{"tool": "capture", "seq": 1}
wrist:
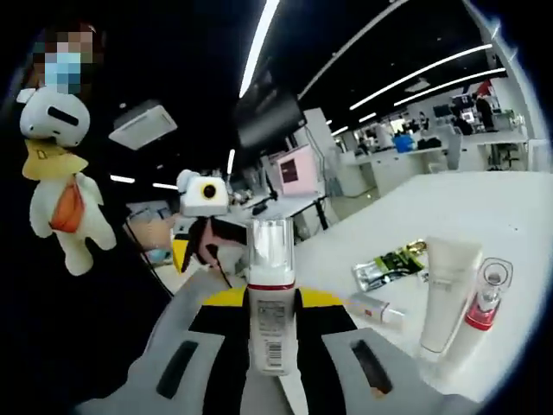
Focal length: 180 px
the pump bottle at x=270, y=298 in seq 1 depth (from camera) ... 10 cm
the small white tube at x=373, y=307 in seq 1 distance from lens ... 25 cm
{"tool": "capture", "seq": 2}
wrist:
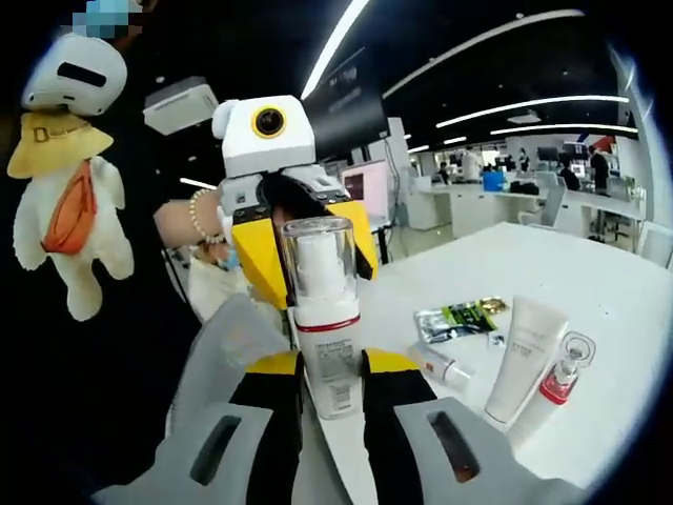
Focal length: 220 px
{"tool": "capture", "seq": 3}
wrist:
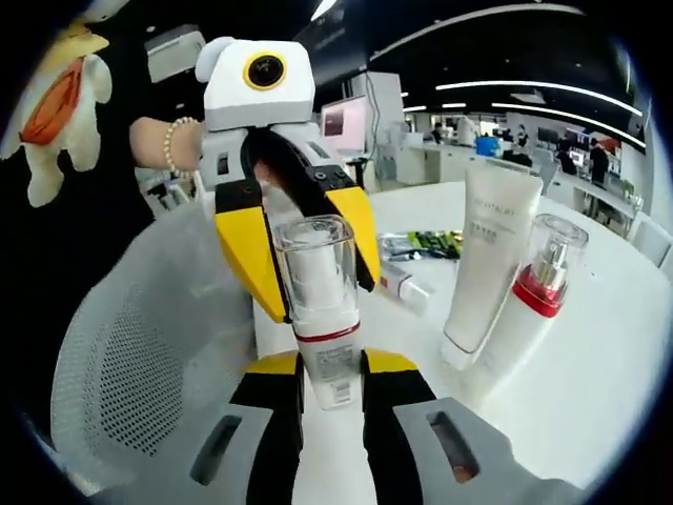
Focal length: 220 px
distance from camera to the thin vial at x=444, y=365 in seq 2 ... 27 cm
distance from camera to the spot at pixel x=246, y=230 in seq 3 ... 9 cm
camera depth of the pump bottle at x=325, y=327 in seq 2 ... 9 cm
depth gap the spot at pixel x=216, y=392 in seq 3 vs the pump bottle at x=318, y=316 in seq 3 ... 12 cm
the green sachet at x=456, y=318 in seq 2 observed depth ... 40 cm
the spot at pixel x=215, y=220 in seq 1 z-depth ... 29 cm
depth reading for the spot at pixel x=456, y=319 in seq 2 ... 40 cm
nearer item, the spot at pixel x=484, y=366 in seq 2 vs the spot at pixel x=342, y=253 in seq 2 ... the spot at pixel x=342, y=253 in seq 2
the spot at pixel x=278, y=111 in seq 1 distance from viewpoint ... 69 cm
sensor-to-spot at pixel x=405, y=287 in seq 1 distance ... 27 cm
